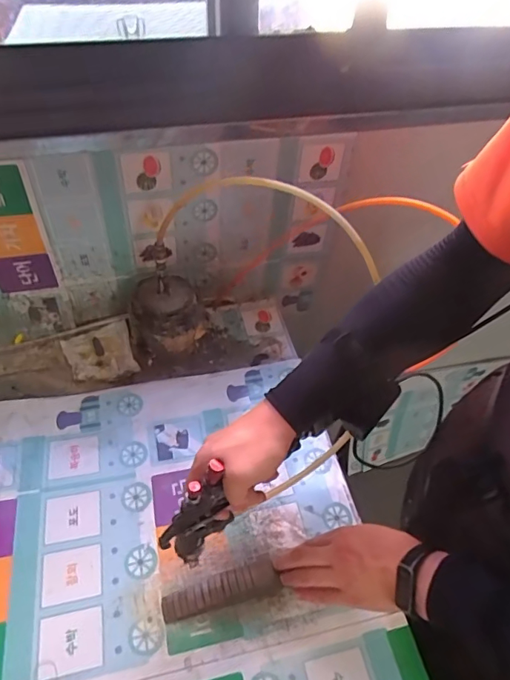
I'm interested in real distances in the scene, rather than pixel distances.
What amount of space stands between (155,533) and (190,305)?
312 millimetres

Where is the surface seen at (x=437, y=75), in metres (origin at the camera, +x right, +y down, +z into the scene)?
(0.250, -0.362, 0.639)

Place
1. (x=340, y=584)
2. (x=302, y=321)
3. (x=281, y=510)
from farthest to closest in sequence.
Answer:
(x=302, y=321) → (x=281, y=510) → (x=340, y=584)

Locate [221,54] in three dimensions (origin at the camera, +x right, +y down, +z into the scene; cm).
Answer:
(-3.8, -32.0, 52.3)

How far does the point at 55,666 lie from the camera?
49.3 centimetres

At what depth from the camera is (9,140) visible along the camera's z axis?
0.545 meters

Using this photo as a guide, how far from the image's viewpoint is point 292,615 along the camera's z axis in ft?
1.783

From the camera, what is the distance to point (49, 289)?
28.47 inches

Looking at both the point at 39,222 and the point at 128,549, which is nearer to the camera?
the point at 128,549

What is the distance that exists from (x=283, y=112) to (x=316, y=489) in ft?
1.639

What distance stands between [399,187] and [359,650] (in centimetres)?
64.6

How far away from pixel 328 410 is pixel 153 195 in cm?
39.4

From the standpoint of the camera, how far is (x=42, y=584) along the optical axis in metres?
0.540

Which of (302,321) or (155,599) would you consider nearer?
(155,599)

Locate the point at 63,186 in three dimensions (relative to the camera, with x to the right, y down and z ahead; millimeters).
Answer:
(-247, -198, 603)

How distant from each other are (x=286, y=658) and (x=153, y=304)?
473mm

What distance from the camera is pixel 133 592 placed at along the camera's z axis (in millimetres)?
546

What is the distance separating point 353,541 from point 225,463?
0.192 m

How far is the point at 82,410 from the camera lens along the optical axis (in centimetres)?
69.2

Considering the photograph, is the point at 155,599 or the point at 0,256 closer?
the point at 155,599

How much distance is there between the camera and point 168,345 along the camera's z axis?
0.717 meters

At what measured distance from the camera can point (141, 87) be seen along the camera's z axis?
0.527 meters

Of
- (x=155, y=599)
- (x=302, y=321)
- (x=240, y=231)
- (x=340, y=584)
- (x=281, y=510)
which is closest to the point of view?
(x=340, y=584)
